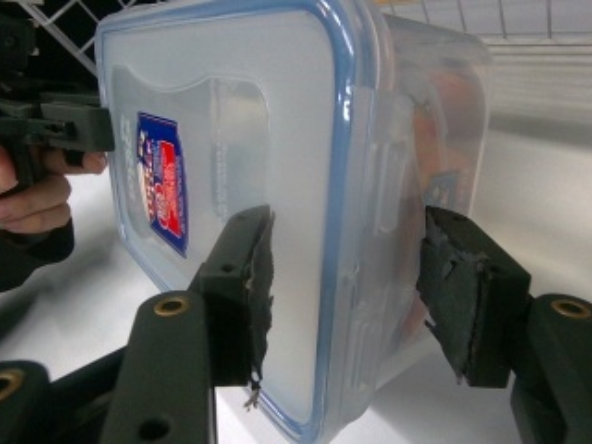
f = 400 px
Question: Camera distance of the surface at [565, 215]?
Answer: 16.5 cm.

Question: Give the depth of the surface at [259, 215] relative to the camera.
Answer: 10.9 cm.

Question: how far apart the surface at [457, 21] and the surface at [389, 148]
Answer: 25.2 cm.

Question: Please determine whether the surface at [263, 269] is closer to the camera than the surface at [456, 195]. (yes/no)
Answer: Yes.

Question: Estimate how far from the lens the surface at [457, 21] is.
Answer: 28.4 cm.

